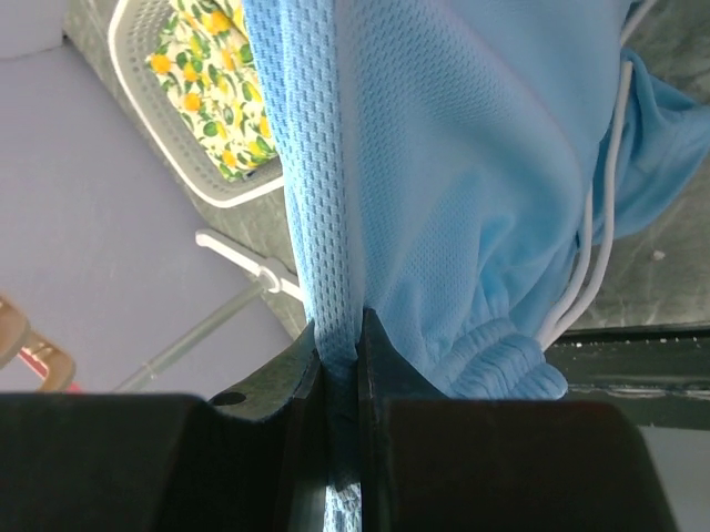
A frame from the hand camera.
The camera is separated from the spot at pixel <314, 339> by 10.9 cm.
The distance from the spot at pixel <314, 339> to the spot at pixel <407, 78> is 8.4 cm.
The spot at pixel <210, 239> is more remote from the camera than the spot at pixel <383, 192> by 66.5 cm.
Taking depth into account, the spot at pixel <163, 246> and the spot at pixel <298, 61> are 80.0 cm apart.
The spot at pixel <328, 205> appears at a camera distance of 9.8 cm.
